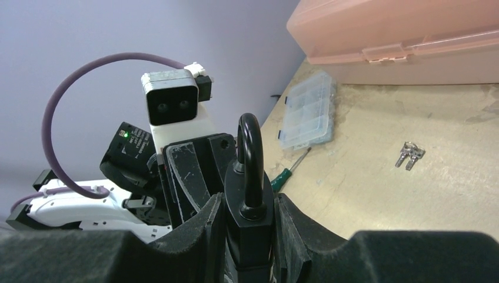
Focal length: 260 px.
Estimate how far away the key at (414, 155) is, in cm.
40.7
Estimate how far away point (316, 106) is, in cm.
61.1
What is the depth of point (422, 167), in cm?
39.9
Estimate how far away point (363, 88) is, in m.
0.577
